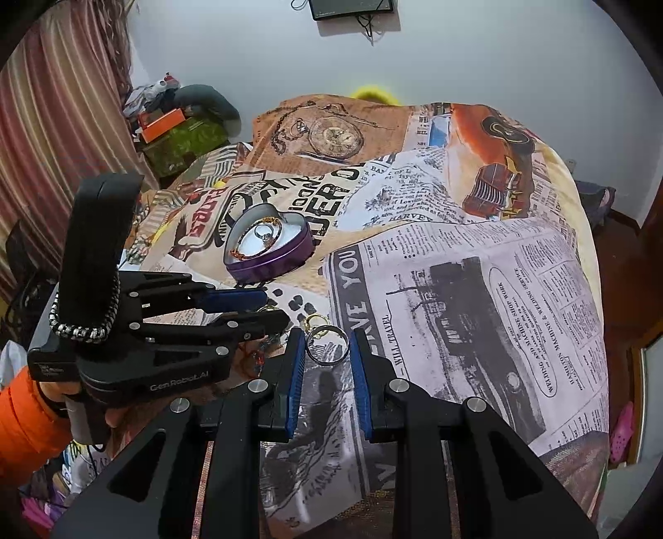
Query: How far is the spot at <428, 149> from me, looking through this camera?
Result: 38.0 cm
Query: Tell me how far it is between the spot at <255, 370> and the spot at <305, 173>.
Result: 44.4 cm
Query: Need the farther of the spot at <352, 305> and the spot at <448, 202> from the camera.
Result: the spot at <448, 202>
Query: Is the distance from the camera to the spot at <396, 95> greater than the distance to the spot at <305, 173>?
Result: yes
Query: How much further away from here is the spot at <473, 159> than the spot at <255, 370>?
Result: 23.8 cm
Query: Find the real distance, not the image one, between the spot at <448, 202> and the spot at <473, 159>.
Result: 23.4 cm
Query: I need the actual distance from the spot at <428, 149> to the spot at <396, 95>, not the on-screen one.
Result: 101.2 cm
